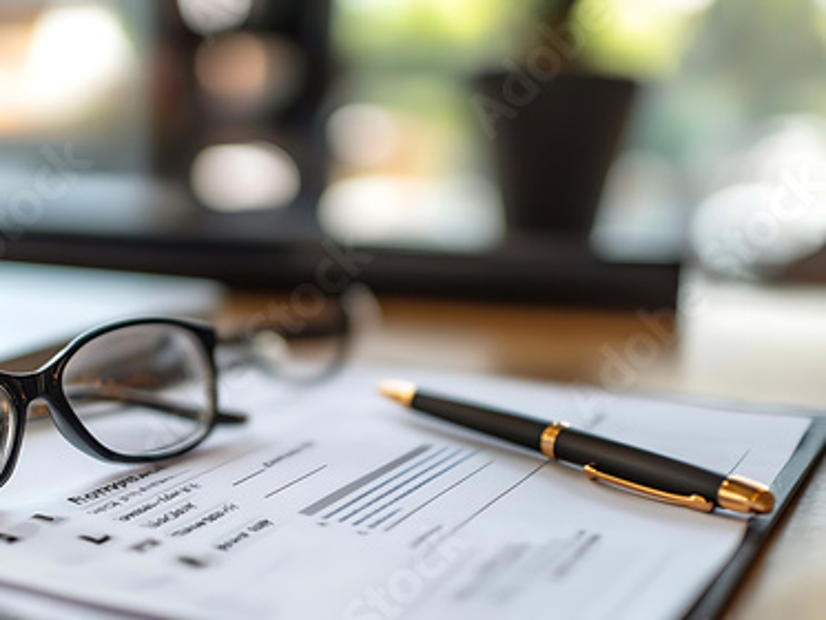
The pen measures 1.2 cm across.
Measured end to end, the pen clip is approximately 3.9 cm.
